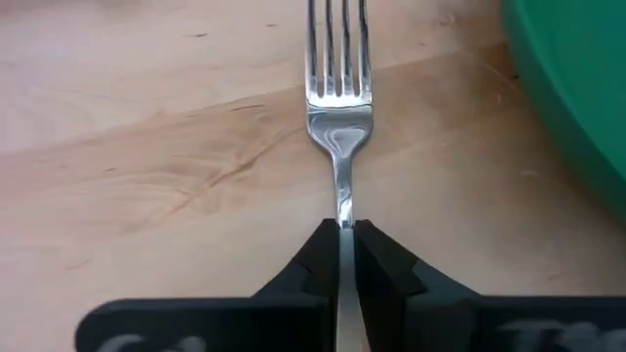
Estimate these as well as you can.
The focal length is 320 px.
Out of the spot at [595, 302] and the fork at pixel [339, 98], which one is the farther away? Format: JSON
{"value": "fork at pixel [339, 98]"}
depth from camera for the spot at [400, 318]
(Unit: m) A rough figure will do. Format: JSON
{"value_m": 0.06}
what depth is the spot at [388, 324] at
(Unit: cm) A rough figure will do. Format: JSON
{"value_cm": 7}
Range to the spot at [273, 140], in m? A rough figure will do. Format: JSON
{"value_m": 0.13}
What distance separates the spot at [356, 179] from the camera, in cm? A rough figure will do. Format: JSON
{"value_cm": 12}
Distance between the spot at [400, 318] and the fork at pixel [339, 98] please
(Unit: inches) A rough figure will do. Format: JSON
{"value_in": 3}
